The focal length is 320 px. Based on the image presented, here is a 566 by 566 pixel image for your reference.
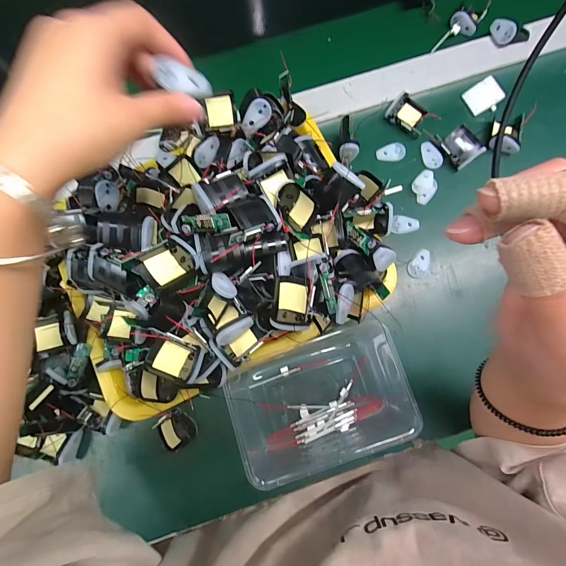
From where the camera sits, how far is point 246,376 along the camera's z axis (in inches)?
13.87

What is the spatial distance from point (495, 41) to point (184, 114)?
0.454m

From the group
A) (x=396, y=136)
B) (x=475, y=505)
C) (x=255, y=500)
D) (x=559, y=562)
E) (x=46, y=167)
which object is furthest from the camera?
(x=396, y=136)

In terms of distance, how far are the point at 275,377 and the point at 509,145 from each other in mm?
397

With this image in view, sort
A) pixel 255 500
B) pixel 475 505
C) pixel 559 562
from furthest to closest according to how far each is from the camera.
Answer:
pixel 255 500
pixel 475 505
pixel 559 562

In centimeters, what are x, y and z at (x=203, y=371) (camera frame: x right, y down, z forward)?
(-7.1, 7.9, 28.3)

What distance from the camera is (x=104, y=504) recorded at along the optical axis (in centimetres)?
32.5

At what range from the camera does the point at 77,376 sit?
0.324 metres

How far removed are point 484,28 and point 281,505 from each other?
63.5 cm

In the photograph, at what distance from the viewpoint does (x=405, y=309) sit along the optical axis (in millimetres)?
369

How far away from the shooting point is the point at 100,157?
0.580ft

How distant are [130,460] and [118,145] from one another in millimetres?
318

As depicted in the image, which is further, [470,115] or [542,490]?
[470,115]

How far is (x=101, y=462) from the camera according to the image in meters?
0.334

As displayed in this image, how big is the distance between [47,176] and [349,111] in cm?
35.9

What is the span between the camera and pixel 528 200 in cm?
10.2

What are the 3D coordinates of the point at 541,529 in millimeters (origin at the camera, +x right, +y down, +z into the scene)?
(171, 163, 210)

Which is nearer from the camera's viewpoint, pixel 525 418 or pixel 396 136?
pixel 525 418

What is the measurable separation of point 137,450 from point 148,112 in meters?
0.330

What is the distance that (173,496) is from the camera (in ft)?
1.106

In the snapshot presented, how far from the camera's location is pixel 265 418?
0.344m

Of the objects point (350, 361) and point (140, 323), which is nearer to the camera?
point (140, 323)

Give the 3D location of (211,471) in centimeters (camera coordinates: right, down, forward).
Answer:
(-7.8, 20.7, 34.9)
